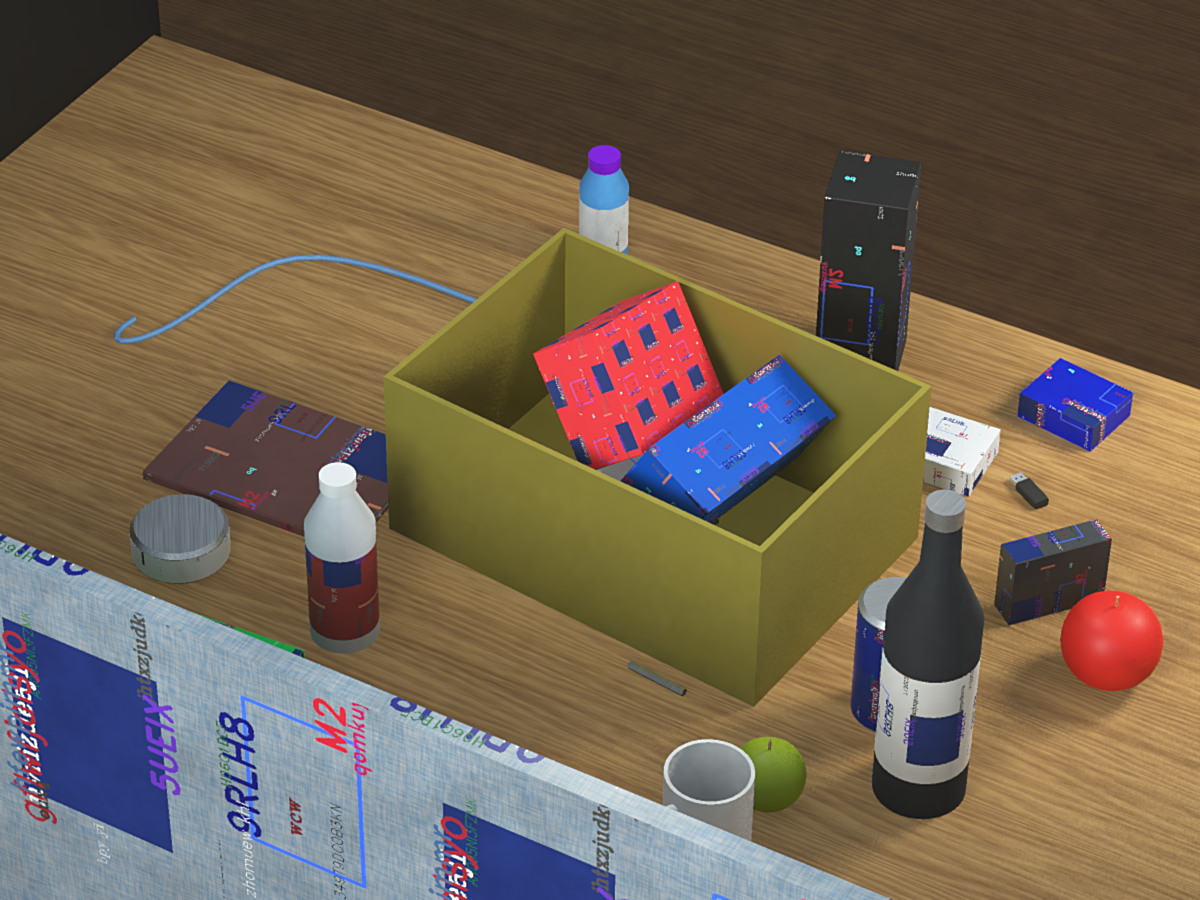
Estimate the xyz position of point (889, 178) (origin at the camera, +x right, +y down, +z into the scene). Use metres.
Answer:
(0.257, -0.241, 3.157)

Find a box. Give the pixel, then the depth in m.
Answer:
(733, 443), 2.966 m

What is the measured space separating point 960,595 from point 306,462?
0.700 meters

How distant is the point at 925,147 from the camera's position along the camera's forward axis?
197.05 inches

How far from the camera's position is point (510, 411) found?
3.191 metres

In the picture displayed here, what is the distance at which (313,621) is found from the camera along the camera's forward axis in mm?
2972

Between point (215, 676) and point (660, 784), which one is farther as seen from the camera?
point (660, 784)

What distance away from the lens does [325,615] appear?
2.954 metres

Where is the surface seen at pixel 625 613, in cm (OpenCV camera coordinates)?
(2.1, 13.6, 296.8)

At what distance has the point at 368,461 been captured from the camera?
10.349 feet

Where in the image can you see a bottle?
[341, 564]

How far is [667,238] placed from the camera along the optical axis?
3.428 meters

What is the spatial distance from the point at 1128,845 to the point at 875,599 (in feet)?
0.914

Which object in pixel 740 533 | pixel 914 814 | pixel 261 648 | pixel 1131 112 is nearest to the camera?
pixel 261 648

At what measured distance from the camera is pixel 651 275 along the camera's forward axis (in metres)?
3.111

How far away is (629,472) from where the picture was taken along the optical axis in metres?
2.935

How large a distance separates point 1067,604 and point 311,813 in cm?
75.7

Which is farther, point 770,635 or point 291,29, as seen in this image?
point 291,29

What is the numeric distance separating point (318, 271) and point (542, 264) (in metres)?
0.329
